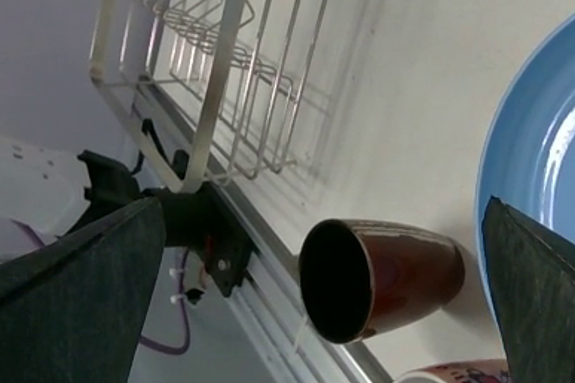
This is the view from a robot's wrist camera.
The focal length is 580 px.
- Should the hand be moved left or right to match up with the dark brown mug?
- right
- How much farther forward along the tool axis is the dark brown mug than the fingertips in m?
- 0.06 metres
